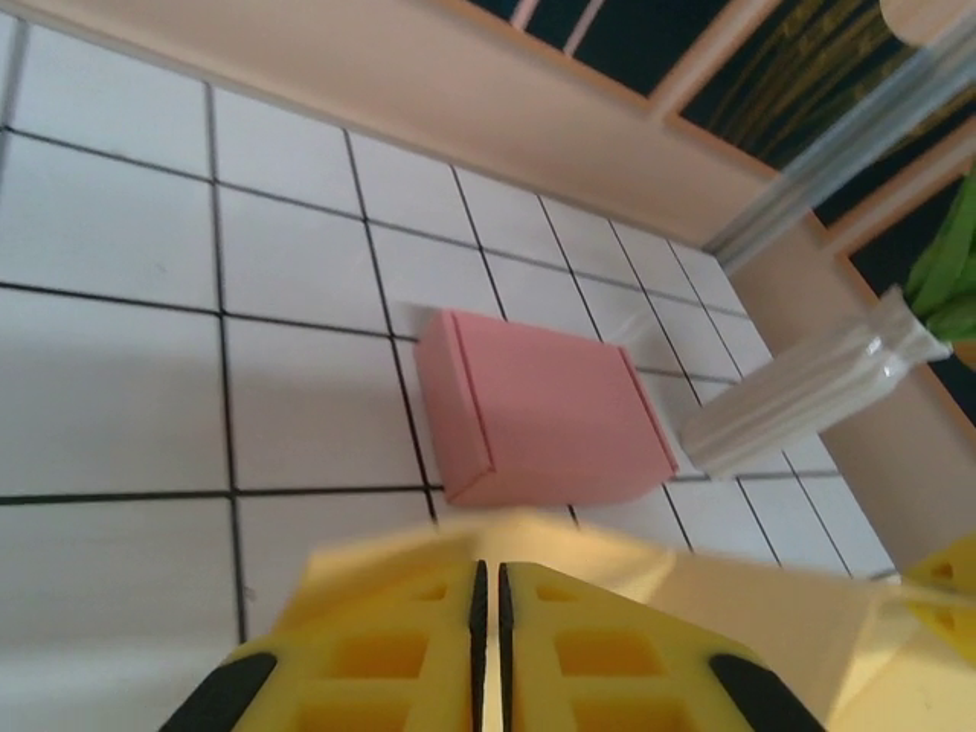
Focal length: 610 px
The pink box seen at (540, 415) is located 10 in from the end effector's fingertips.
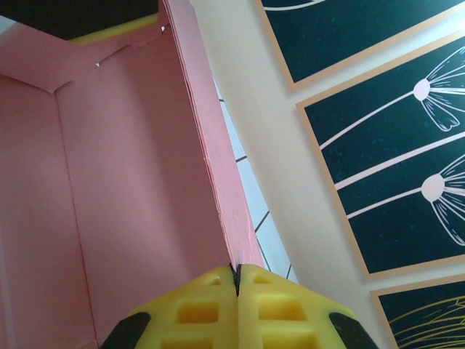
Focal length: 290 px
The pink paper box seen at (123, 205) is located 4 in from the end effector's fingertips.
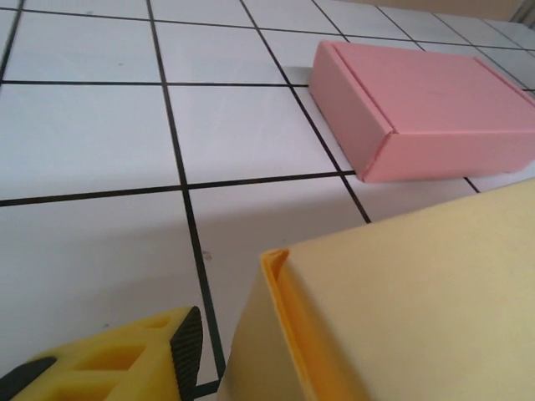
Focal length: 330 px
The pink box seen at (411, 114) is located 6 in from the end effector's fingertips.
